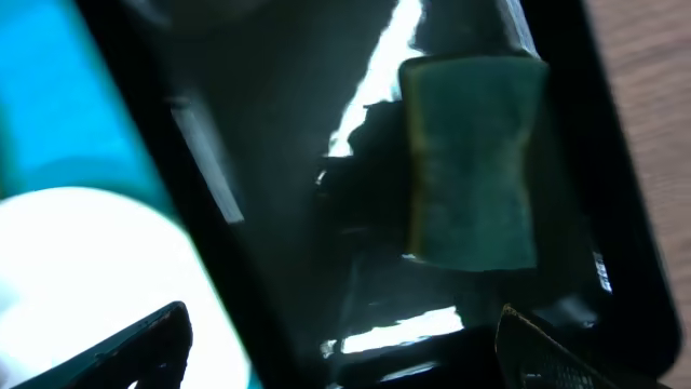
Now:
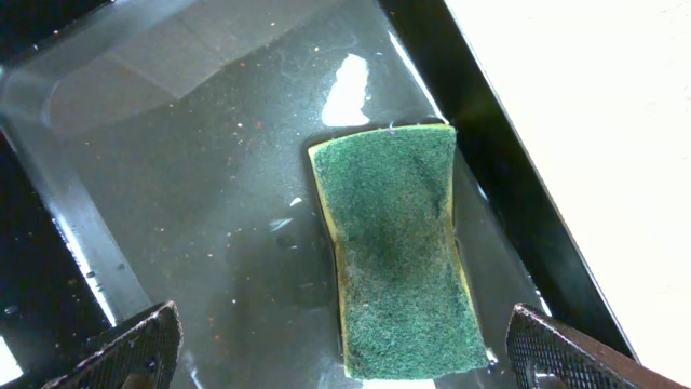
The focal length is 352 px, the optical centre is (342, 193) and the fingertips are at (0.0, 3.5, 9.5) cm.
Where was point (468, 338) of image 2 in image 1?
[521, 245]
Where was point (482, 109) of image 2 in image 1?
[577, 51]
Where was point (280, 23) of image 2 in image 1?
out of view
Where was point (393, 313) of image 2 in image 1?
[460, 217]
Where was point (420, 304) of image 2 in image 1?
[485, 212]
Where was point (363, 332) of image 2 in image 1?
[433, 229]
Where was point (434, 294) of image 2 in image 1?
[499, 206]
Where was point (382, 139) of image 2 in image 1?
[480, 68]
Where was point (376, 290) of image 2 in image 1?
[449, 196]
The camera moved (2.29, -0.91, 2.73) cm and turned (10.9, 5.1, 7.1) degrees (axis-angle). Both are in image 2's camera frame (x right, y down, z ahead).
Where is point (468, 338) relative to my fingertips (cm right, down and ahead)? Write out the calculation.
In image 1: (521, 245)
Lens distortion: small
Corrected for the turn = (521, 245) rotated by (-10.9, -5.1, -7.1) degrees = (499, 291)
Parallax in y = 291 - 338 = -47 px
Pixels from centre = 291 - 193 = 98 px
Depth = (focal length · move down - pixels from centre · move ahead) / parallax = (352 · (-0.91) - 98 · 2.73) / (-47) = (-320.32 - 267.54) / (-47) = -587.86 / (-47) = 12.5 cm
Right of the camera = (x - centre x) · depth / focal length = (468 - 342) · 12.5 / 352 = 4.5 cm
Down from the camera = (y - centre y) · depth / focal length = (338 - 193) · 12.5 / 352 = 5.1 cm
Offset = (right, down, depth) - fingertips = (4.5, 5.1, 12.5) - (0.0, 3.5, 9.5) = (4.5, 1.6, 3.0) cm
Between the fingers? no
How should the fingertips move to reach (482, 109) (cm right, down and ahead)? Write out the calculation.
In image 1: (577, 51)
Lens distortion: small
Corrected for the turn = (577, 51) rotated by (-10.9, -5.1, -7.1) degrees = (509, 106)
Parallax in x = 509 - 482 = 27 px
Pixels from centre = 509 - 342 = 167 px
Depth = (focal length · move right - pixels from centre · move ahead) / parallax = (352 · 2.29 - 167 · 2.73) / 27 = (806.08 - 455.91) / 27 = 350.17 / 27 = 13.0 cm
Right of the camera = (x - centre x) · depth / focal length = (482 - 342) · 13.0 / 352 = 5.2 cm
Down from the camera = (y - centre y) · depth / focal length = (109 - 193) · 13.0 / 352 = -3.1 cm
Offset = (right, down, depth) - fingertips = (5.2, -3.1, 13.0) - (0.0, 3.5, 9.5) = (5.2, -6.6, 3.5) cm
Between the fingers? no
